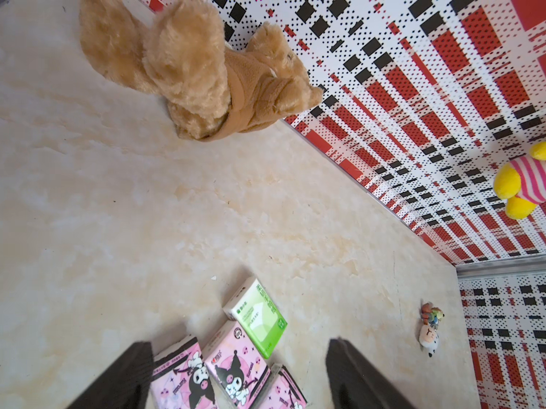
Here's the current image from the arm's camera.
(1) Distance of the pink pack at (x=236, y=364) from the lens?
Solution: 265 mm from the camera.
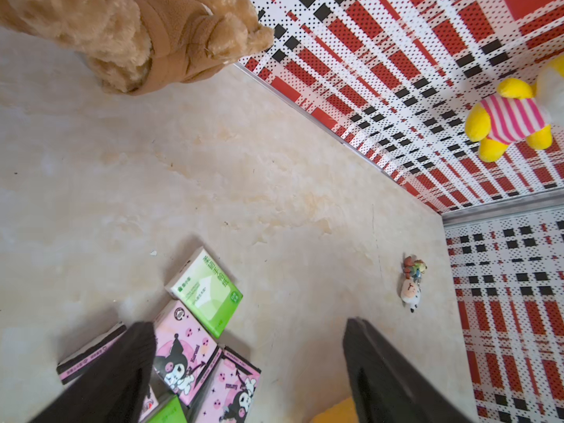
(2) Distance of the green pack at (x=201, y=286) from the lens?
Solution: 282 mm from the camera.
